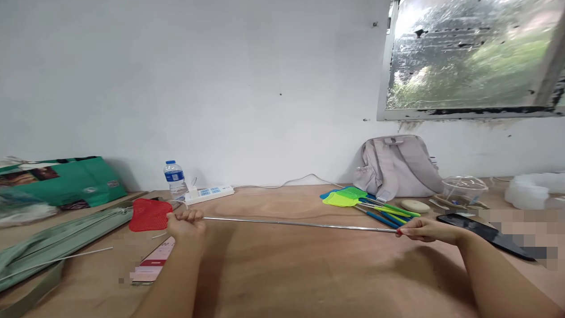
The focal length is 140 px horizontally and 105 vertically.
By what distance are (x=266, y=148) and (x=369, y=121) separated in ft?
1.794

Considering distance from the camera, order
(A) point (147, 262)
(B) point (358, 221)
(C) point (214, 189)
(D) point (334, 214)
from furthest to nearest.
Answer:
(C) point (214, 189)
(D) point (334, 214)
(B) point (358, 221)
(A) point (147, 262)

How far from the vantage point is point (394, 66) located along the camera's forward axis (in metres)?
0.674

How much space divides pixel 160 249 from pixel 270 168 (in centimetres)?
50.9

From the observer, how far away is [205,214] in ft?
1.719

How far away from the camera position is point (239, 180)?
2.517 ft

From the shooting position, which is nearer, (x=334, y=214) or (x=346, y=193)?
(x=334, y=214)

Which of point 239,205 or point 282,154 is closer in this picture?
point 239,205

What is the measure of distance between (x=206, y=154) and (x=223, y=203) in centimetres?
34.1

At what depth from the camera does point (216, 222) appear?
1.597ft

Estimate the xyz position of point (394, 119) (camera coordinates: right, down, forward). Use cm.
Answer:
(60.8, -28.4, 75.6)

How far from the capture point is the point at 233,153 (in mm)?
723

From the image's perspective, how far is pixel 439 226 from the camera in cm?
30.2

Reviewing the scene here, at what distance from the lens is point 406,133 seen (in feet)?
2.355

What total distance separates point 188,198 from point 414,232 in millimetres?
762

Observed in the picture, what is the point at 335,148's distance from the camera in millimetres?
724

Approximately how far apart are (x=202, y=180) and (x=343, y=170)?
759 mm

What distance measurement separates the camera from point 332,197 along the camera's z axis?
23.38 inches

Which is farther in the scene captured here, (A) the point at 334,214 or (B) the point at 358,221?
(A) the point at 334,214

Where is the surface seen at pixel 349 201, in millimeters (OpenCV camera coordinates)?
(260, 218, 547)

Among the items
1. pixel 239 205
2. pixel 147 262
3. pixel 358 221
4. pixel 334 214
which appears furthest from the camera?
pixel 239 205

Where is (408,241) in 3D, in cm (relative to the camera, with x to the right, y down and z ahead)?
(32.2, 27.9, 35.4)

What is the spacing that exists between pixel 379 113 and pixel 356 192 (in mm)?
546
